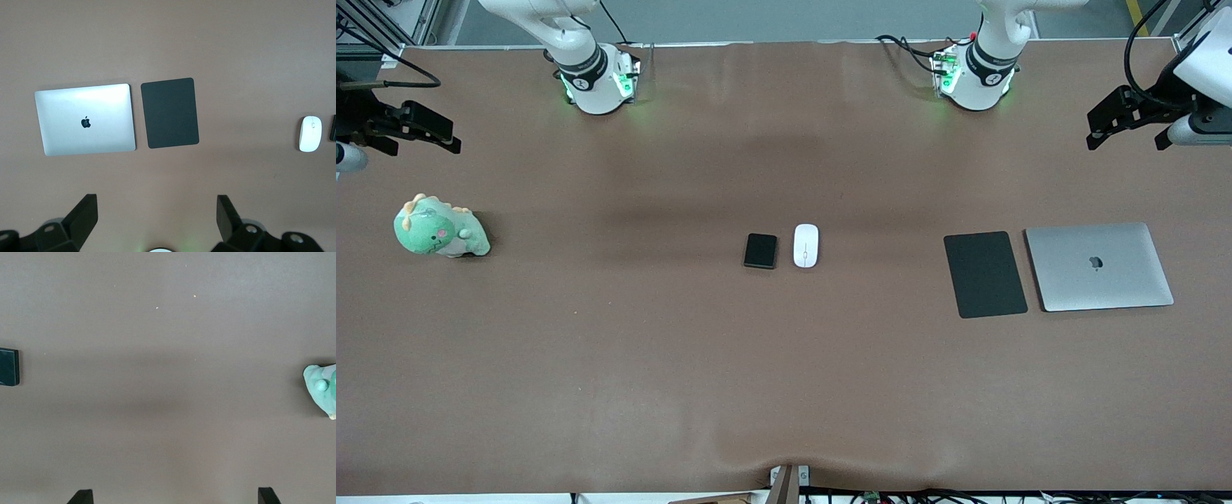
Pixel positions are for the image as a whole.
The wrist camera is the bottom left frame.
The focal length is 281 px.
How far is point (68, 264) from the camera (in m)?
0.573
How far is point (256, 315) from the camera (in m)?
0.589
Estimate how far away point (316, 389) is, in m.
0.547
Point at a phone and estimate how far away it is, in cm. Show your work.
Location: (0, 366)
Opposite edges: (0, 347), (0, 385)
Span in pixels = 385 − 347 = 38 px
Real span ≈ 8.4 cm
Distance from the camera = focal length × real span / span in pixels = 281 × 8.4 / 38 = 62.1 cm
